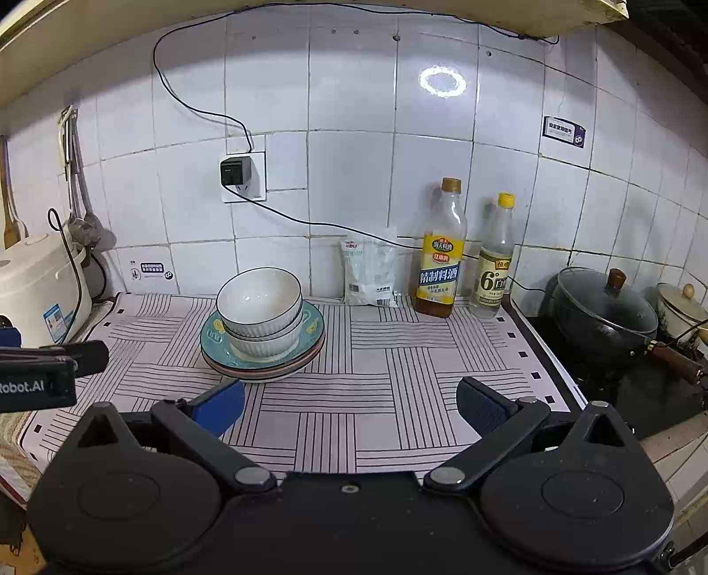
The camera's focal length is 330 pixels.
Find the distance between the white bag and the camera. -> 61.5 centimeters
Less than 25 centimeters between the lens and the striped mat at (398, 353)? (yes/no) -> No
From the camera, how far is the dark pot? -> 46.3 centimeters
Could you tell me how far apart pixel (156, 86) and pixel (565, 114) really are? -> 82.7 centimeters
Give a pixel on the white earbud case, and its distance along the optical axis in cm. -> I'd need a view that shows the white earbud case, and this one doesn't.
